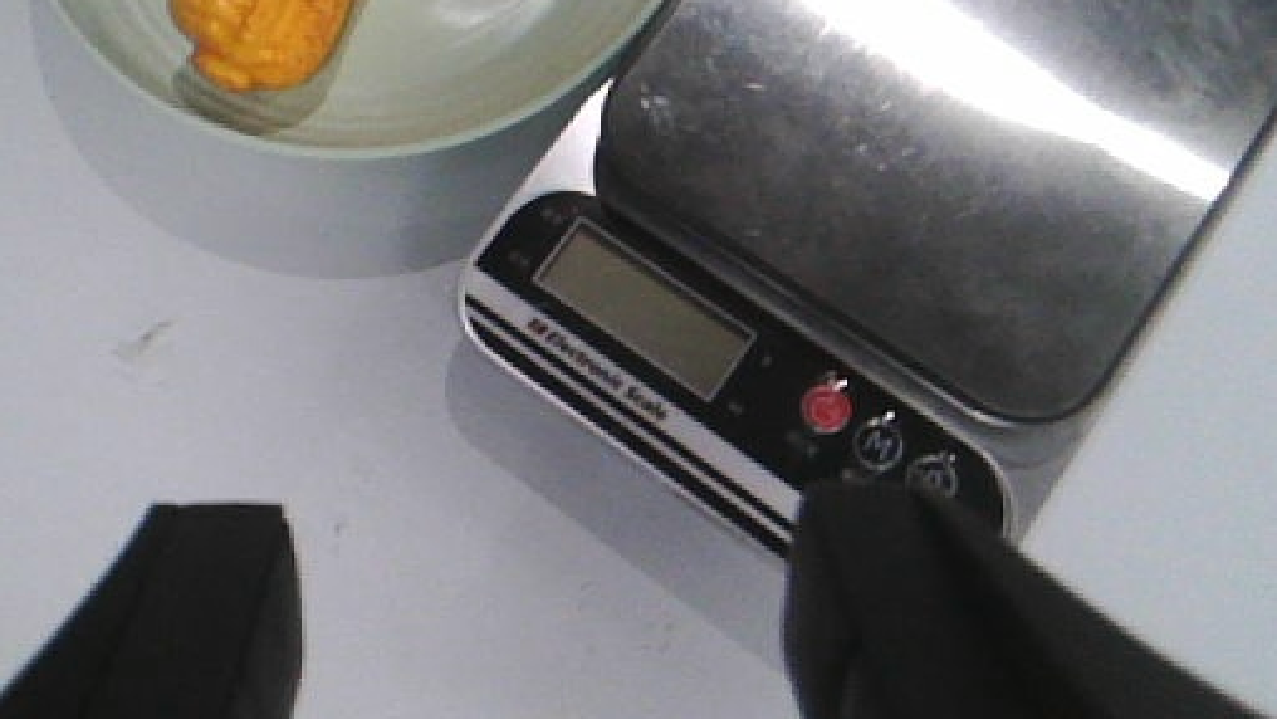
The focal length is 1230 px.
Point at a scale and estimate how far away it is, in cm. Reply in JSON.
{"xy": [863, 225], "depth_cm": 30.1}
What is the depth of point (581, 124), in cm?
32.7
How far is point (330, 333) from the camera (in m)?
0.342
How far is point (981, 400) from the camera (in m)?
0.288
